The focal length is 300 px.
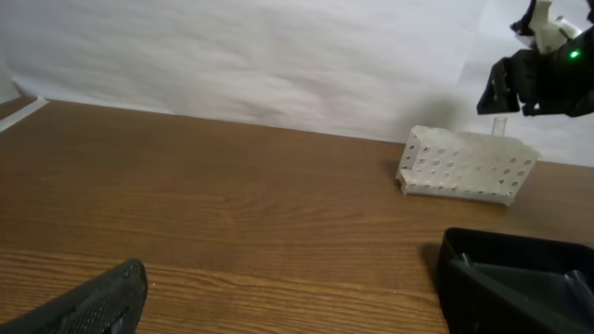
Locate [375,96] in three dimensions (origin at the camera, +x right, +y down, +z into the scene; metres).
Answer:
(0.168, -0.143, 0.595)

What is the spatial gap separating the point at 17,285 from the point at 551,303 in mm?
523

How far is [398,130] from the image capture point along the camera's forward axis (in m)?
0.628

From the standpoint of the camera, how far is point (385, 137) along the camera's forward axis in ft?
2.092

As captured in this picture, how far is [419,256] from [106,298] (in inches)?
13.85

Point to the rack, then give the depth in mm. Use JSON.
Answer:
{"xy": [464, 166], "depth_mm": 452}

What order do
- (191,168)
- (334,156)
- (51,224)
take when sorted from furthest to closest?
(334,156) > (191,168) > (51,224)

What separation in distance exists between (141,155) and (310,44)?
0.353 meters

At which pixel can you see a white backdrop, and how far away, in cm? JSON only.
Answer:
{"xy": [232, 56], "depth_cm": 57.2}

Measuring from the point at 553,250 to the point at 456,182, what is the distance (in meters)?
0.151

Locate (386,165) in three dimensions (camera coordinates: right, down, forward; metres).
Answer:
(0.176, -0.005, 0.550)

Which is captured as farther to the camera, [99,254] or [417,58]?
[417,58]

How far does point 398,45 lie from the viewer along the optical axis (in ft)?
1.796

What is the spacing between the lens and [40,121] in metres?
0.547

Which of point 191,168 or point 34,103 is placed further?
point 34,103

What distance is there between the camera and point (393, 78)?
57.6cm

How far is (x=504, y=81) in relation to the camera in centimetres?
36.8

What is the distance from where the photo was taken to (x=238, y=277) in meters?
0.302

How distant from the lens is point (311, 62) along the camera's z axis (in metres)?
0.570

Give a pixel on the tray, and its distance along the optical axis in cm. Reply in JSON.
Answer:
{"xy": [506, 269], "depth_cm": 34.9}
